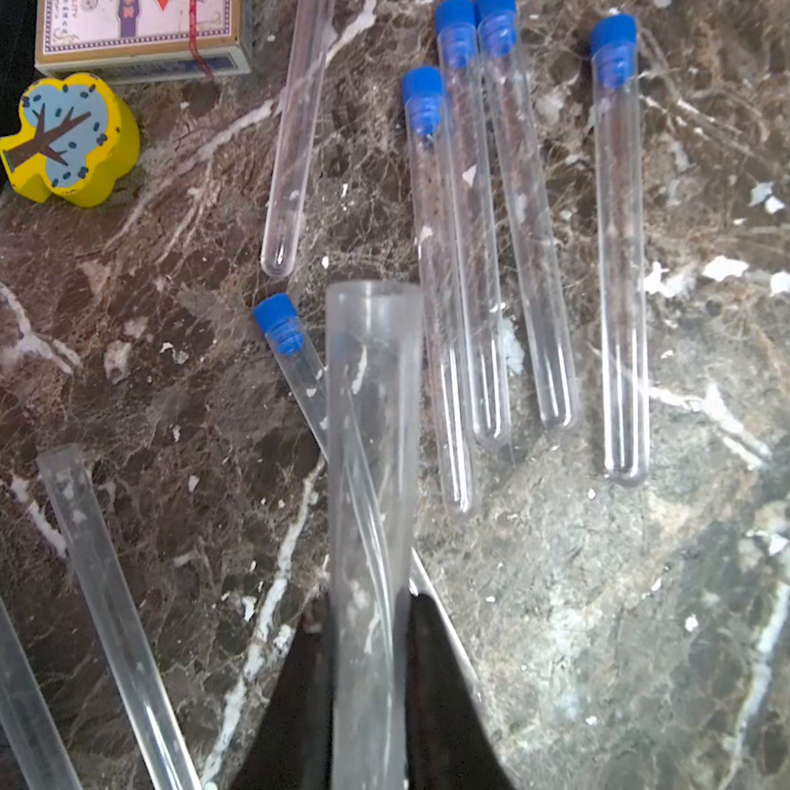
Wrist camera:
<question>need width of the yellow tree block
Use cm.</question>
<answer>5.0 centimetres</answer>
<question>Taking depth into account, what's the distance between the yellow tree block at (74, 146) and the stoppered test tube at (503, 58)? Use cm.</question>
<answer>17.8 centimetres</answer>
<question>Tell me the distance from the camera to the yellow tree block. Use cm.</question>
<answer>20.1 centimetres</answer>
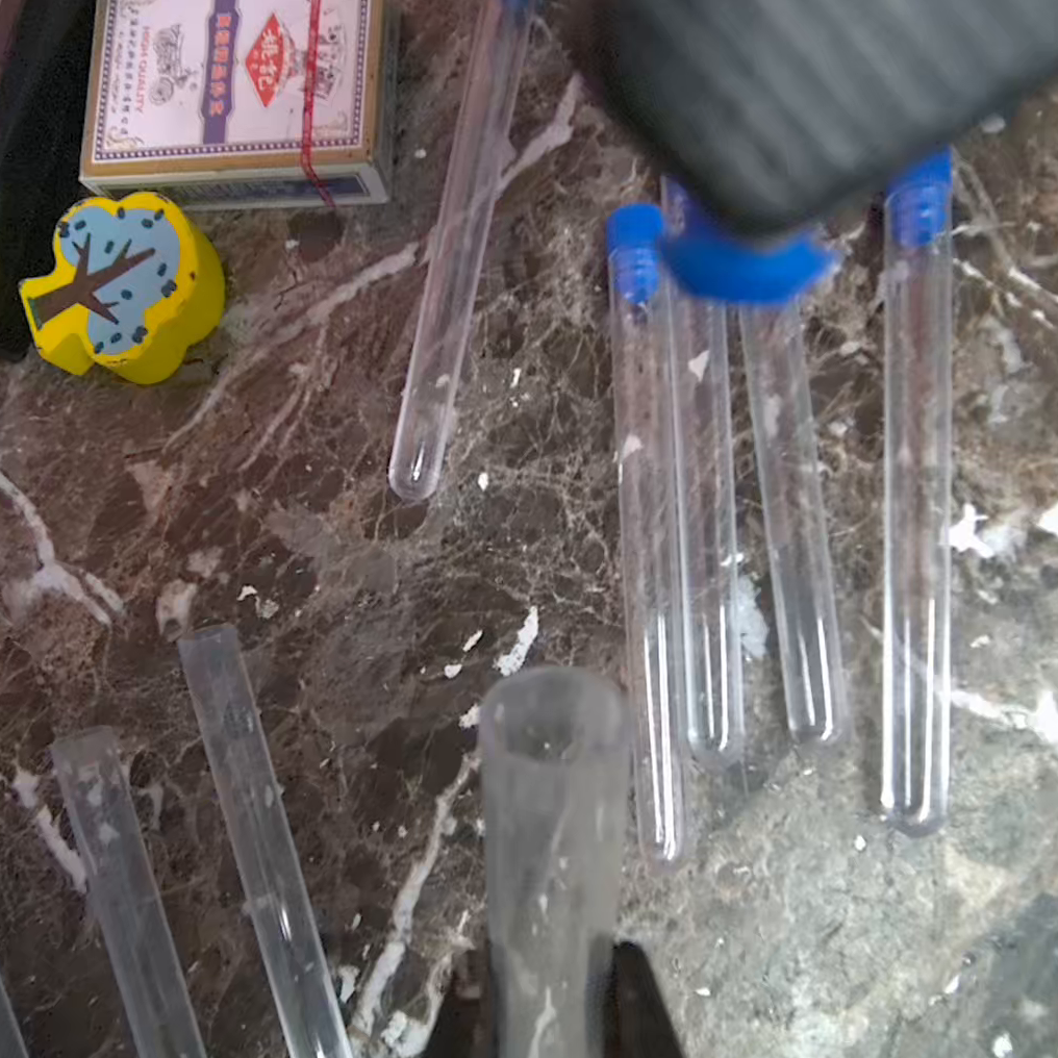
<question>Taking depth into account, what's the distance between the blue stopper at (931, 190) and the yellow tree block at (126, 302)? Use cm.</question>
<answer>21.8 centimetres</answer>
<question>Tell me the distance from the camera to the blue stopper at (931, 190). Use cm.</question>
<answer>17.5 centimetres</answer>
